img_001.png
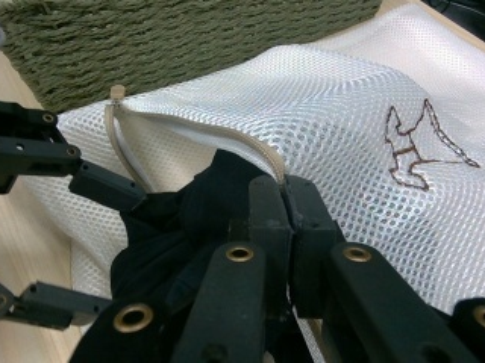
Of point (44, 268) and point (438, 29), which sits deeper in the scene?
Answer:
The farther one is point (438, 29).
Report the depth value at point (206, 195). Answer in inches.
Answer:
6.3 in or so.
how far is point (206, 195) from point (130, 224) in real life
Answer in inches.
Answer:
It comes to 2.5 in.
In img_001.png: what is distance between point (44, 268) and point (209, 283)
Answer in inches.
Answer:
It comes to 8.2 in.
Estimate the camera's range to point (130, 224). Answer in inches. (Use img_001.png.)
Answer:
Approximately 7.7 in.
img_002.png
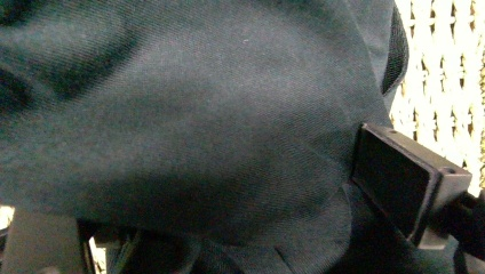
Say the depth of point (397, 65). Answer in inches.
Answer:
Looks like 3.7 in.
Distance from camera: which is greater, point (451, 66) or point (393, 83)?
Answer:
Point (451, 66) is more distant.
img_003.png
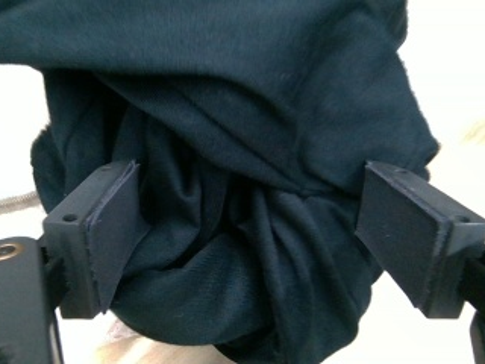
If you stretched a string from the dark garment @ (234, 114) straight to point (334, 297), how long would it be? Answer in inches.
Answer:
Straight line: 2.3 in.
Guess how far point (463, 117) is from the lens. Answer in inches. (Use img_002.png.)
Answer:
Close to 4.8 in.
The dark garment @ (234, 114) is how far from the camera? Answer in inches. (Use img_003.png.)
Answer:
It's roughly 3.2 in from the lens.
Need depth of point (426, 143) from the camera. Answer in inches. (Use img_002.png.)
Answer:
Estimated at 4.8 in.
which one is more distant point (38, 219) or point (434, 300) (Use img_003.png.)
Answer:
It would be point (38, 219).
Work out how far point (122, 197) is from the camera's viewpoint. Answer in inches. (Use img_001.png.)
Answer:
About 7.6 in.
